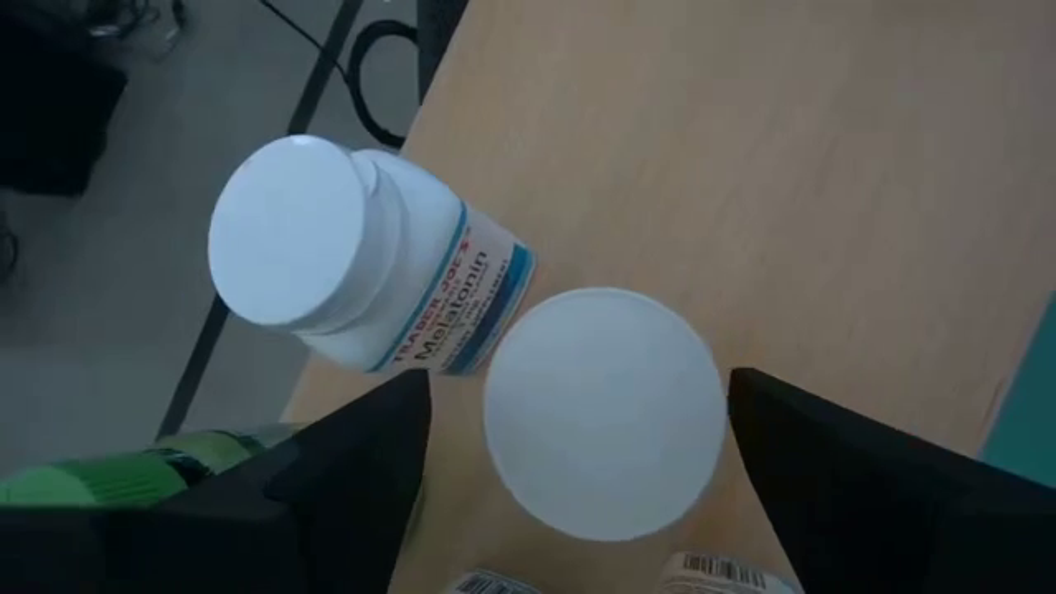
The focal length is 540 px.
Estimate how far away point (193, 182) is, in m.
1.616
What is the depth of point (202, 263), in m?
1.559
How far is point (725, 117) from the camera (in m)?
0.157
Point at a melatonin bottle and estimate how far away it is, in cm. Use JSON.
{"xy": [355, 248], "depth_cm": 9.4}
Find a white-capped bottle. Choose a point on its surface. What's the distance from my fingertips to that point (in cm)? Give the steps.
Where the fingertips would meet: pixel (582, 395), depth ≈ 11.0 cm
White-capped bottle: pixel (603, 414), depth ≈ 9.0 cm
Forward = object depth − fingertip depth = 9.0 − 11.0 = -2.0 cm
Right of the fingertips ≈ 0.2 cm
Down from the fingertips ≈ 0.0 cm
Straight-line distance = √(forward² + right² + down²) = √((-2.0)² + 0.2² + 0.0²) = 2.0 cm
